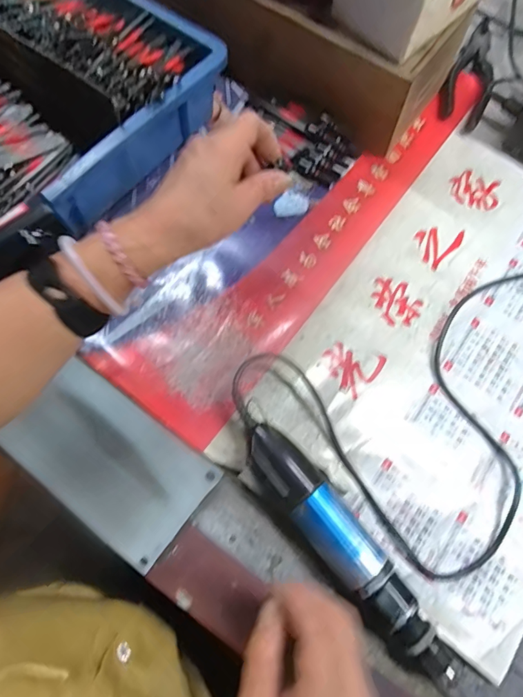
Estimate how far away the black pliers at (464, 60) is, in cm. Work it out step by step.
Edges: (489, 20), (439, 117)
Real size across the line of sight ≈ 12.7 cm
Size in the image = √((489 - 439)² + (117 - 20)²) = 109 px
Focal length ≈ 450 px
Depth = focal length · real size / size in the image = 450 · 12.7 / 109 = 52.4 cm
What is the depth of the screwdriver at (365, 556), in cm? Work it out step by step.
Edges: (252, 428), (454, 679)
Real size across the line of sight ≈ 24.2 cm
Size in the image = √((454 - 252)² + (679 - 428)²) = 322 px
Depth = focal length · real size / size in the image = 450 · 24.2 / 322 = 33.8 cm
